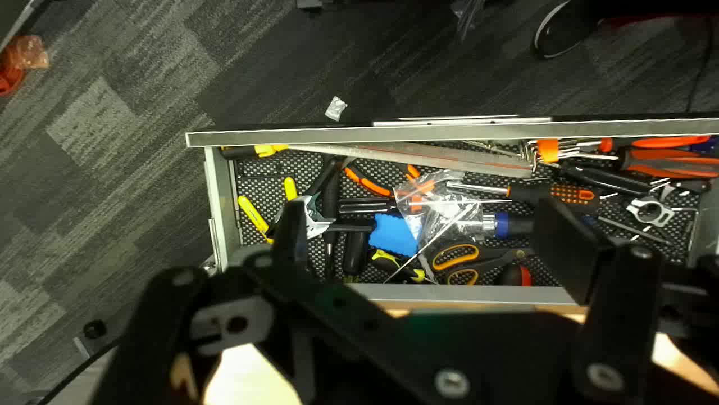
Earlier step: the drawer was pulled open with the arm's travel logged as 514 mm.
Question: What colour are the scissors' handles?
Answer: Orange and black

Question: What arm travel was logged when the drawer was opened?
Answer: The logged arm travel was 514 mm.

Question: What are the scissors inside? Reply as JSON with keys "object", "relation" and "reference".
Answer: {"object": "scissors", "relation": "in", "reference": "drawer"}

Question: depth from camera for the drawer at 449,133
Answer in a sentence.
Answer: I'd estimate 50.2 cm.

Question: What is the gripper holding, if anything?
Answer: Nothing visible

